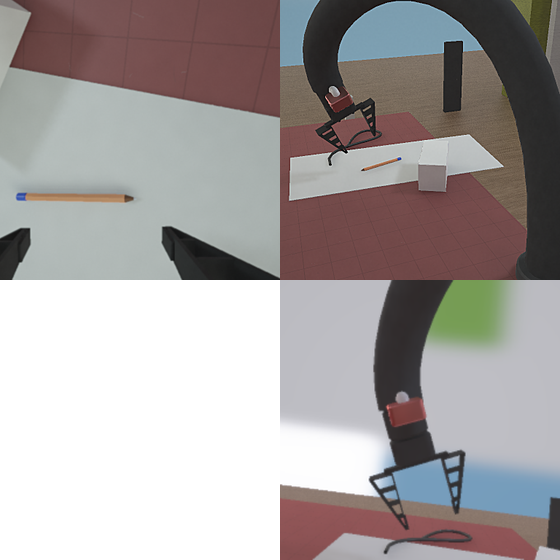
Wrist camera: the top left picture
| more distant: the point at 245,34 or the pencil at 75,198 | the pencil at 75,198 |
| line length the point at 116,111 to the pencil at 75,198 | 8.1 cm |
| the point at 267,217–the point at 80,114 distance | 15.1 cm |
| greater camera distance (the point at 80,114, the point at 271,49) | the point at 80,114 |
